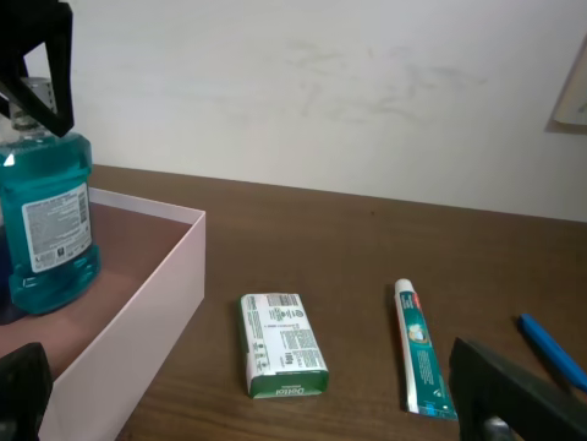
Input: If I slice the image with a vertical cut through the gripper, which piece, left or right, would contain the bottle located at (38, 165)?
Output: left
Input: Pulling the bottle located at (38, 165) to centre it in the picture: is the leading edge its right or left side?
Output: right
